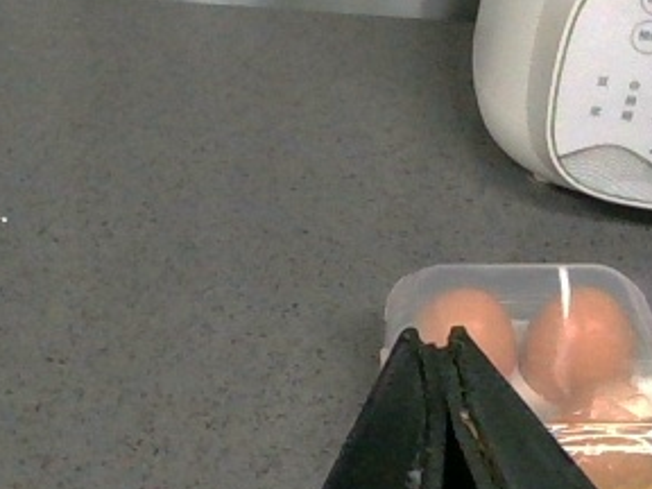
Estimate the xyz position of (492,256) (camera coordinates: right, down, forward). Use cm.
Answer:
(8.4, 0.6, 45.7)

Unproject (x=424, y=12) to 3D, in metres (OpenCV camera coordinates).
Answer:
(0.078, -0.184, 0.705)

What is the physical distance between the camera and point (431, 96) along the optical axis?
60.1 centimetres

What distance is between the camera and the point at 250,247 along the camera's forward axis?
1.477 feet

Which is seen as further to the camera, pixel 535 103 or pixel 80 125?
pixel 80 125

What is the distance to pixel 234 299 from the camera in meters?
0.418

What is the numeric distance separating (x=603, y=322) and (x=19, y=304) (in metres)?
0.250

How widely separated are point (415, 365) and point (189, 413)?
28.2 centimetres

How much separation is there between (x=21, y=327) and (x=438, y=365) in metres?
0.337

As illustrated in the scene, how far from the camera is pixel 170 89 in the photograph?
0.591m

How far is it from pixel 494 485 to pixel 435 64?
593mm

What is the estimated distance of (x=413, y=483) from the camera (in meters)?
0.075

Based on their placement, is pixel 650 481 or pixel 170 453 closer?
pixel 650 481

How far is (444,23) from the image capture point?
712 mm

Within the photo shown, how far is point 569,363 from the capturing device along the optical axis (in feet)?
1.032

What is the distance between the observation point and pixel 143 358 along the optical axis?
0.384 m

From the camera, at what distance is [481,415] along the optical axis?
83 millimetres

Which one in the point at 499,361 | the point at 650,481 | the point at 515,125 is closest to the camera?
the point at 650,481

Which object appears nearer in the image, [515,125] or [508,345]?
[508,345]

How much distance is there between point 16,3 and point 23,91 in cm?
16.5

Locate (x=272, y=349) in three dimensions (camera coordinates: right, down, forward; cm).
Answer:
(-2.2, 4.4, 39.1)

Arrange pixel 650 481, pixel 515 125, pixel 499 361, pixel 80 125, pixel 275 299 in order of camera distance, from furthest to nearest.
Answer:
pixel 80 125 > pixel 515 125 > pixel 275 299 > pixel 499 361 > pixel 650 481

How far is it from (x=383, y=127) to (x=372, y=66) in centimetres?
9.6
